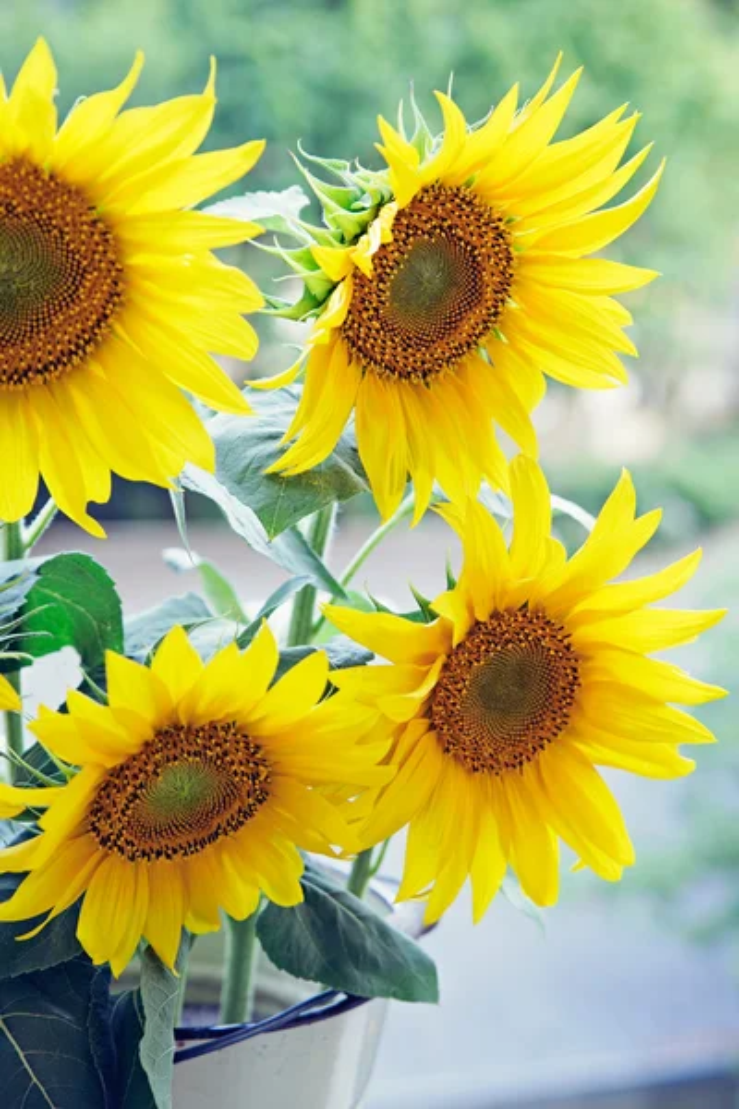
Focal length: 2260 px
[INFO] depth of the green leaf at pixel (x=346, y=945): 76 centimetres
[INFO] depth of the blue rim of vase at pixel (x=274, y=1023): 74 centimetres
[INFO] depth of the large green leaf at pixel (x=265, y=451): 71 centimetres
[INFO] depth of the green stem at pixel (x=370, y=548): 79 centimetres
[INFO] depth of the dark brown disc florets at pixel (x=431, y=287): 72 centimetres
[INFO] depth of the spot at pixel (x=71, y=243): 67 centimetres
